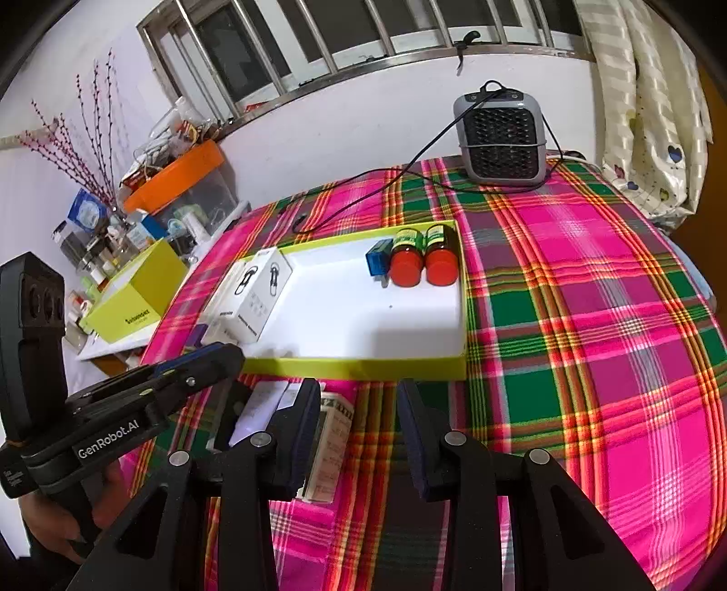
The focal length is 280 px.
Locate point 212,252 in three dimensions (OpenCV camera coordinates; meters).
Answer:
(-0.312, -0.124, 0.521)

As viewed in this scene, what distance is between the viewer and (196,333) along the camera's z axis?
0.870 ft

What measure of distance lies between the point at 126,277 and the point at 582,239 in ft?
2.350

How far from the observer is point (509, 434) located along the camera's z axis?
145mm

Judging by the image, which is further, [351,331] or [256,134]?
[256,134]

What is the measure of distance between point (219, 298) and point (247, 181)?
559 mm

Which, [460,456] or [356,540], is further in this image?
[356,540]

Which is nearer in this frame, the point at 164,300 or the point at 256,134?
the point at 164,300

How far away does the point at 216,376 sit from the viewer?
144mm

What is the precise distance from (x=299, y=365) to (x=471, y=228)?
22.7 cm

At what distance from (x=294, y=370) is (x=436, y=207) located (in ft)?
0.857

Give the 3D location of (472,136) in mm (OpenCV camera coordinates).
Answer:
(142, -225, 287)

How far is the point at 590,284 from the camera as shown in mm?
184

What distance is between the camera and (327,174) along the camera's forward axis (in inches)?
26.53

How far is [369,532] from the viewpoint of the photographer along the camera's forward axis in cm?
13.3

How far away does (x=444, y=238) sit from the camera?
0.234m

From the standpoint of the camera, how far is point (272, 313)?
294 millimetres
